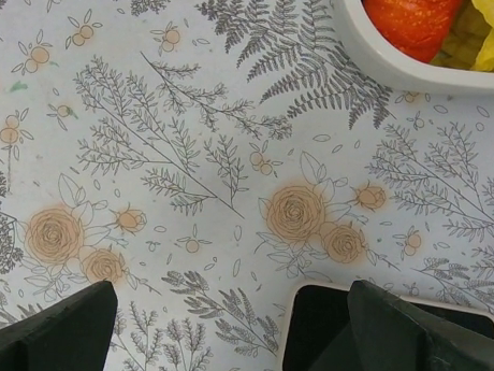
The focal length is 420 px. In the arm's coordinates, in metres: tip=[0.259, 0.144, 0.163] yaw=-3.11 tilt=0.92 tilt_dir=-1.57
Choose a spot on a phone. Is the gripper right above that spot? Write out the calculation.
Phone: pixel (319, 346)
Where the gripper would land: (225, 277)
Error right in the image ~ 0.065 m
Error up in the image ~ -0.048 m
Image right, in the arm's axes = (cos(yaw), sin(yaw)) = (cos(-3.11), sin(-3.11)) = (-1.000, -0.032)
Image up, in the arm's axes = (-sin(yaw), cos(yaw)) = (0.032, -1.000)
Move = error right * image right + error up * image up = 0.065 * (-1.000, -0.032) + (-0.048) * (0.032, -1.000) = (-0.067, 0.046) m
Goal = tip + move = (0.259, 0.144) + (-0.067, 0.046) = (0.192, 0.190) m
Length of the move = sqrt((-0.067)**2 + 0.046**2) = 0.081 m
Lined up (within 0.02 m)? 0.081 >= 0.02, so no
